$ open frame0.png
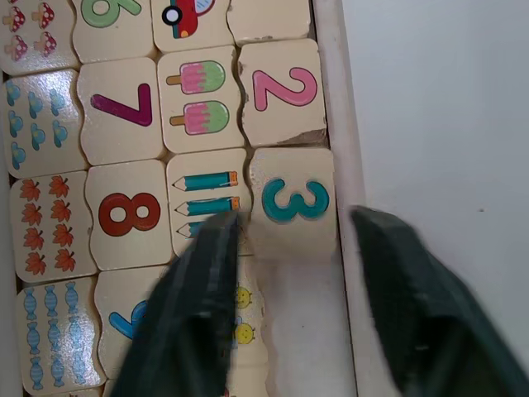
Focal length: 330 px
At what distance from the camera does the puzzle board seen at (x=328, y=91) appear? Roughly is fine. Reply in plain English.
It's 11 cm away.

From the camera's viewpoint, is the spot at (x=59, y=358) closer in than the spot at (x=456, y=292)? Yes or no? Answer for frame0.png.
no

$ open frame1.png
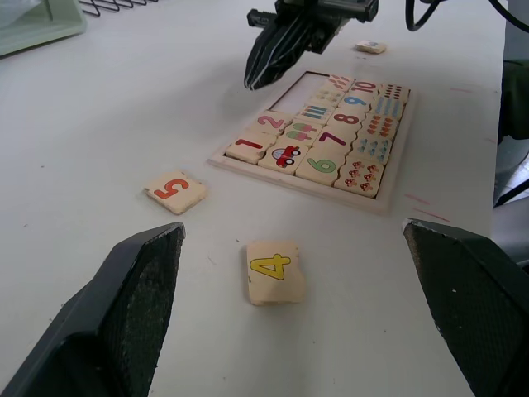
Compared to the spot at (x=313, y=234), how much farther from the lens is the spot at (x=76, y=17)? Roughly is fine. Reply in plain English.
Just about 28 cm.

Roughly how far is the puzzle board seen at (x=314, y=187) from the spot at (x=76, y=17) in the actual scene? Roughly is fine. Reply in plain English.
approx 48 cm

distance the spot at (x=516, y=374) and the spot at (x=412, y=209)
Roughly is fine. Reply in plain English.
Straight line: 15 cm.

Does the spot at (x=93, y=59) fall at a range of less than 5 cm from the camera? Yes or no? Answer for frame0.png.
no

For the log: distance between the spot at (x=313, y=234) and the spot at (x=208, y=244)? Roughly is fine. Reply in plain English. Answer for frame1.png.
approx 6 cm

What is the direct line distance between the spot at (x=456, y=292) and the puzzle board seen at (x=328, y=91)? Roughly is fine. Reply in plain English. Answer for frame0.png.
Close to 8 cm.

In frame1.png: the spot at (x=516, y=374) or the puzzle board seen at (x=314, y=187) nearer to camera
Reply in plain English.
The spot at (x=516, y=374) is in front.

